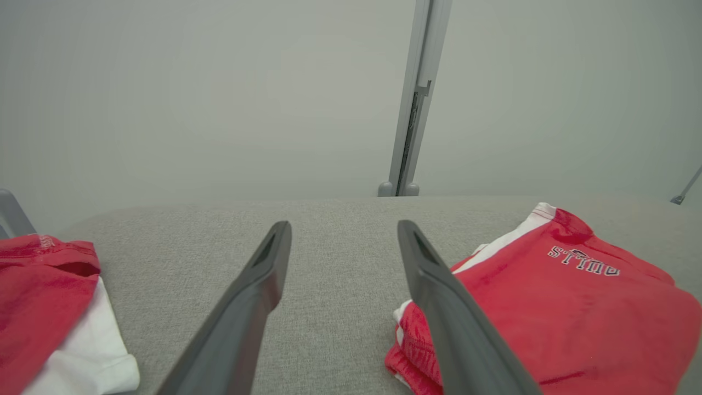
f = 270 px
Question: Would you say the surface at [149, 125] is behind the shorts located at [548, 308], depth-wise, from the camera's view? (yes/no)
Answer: Yes

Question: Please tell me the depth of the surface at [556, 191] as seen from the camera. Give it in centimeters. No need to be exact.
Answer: Approximately 84 centimeters.

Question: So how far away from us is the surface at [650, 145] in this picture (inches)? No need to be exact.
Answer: That's 31 inches.

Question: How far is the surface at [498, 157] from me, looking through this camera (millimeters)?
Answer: I'd estimate 759 millimeters.

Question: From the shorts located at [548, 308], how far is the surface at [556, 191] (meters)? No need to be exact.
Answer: About 0.82 meters, straight-line.

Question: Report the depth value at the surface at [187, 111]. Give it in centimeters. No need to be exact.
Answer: 59 centimeters.

